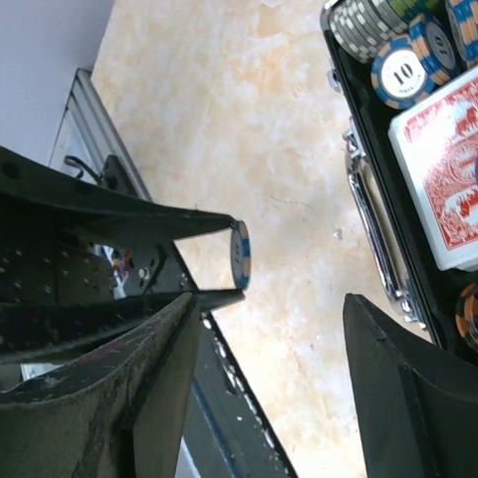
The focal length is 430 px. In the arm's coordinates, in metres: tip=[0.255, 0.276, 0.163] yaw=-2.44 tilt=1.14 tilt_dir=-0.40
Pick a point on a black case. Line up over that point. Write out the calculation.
Black case: pixel (423, 293)
Spot straight below the gripper: (424, 292)
Error right in the picture ≈ -0.001 m
Error up in the picture ≈ 0.000 m
Picture right, in the arm's axes = (cos(yaw), sin(yaw)) = (cos(-2.44), sin(-2.44)) = (-0.764, -0.645)
Picture up, in the arm's axes = (-sin(yaw), cos(yaw)) = (0.645, -0.764)
Move = error right × picture right + error up × picture up = -0.001 × (-0.764, -0.645) + 0.000 × (0.645, -0.764) = (0.001, 0.001) m
New position = tip + move = (0.255, 0.276) + (0.001, 0.001) = (0.256, 0.277) m
Distance to move = √(0.001² + 0.001²) = 0.001 m
Lined up to begin with (within 0.02 m)? 0.001 < 0.02, so yes
